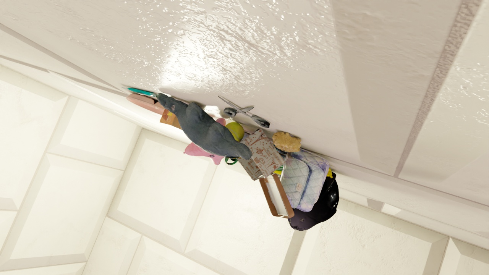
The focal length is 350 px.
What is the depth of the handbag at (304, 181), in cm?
110.2
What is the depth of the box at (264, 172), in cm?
105.9
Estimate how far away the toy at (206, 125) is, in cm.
99.9
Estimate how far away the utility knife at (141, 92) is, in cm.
113.8
